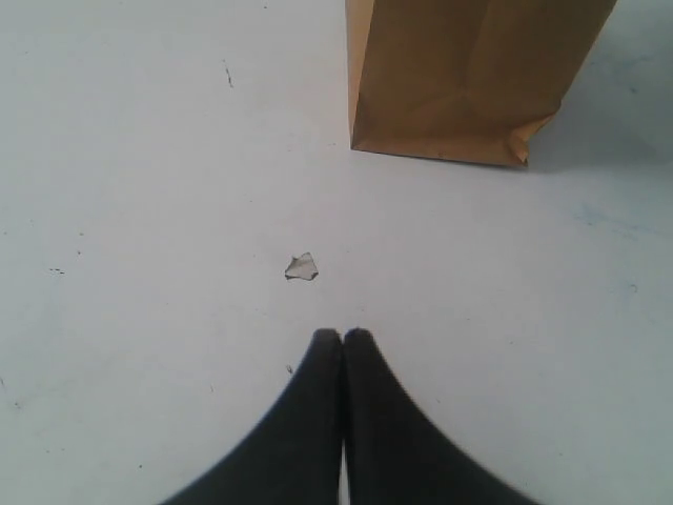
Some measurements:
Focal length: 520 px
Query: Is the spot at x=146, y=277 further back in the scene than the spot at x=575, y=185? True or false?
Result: False
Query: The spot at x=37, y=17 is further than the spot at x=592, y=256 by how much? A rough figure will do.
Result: 4 in
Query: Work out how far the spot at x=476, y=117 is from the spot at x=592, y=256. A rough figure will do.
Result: 5 in
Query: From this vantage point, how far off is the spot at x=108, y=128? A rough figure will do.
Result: 16 in
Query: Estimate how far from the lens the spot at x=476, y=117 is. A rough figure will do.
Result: 16 in
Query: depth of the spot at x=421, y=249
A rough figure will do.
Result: 14 in
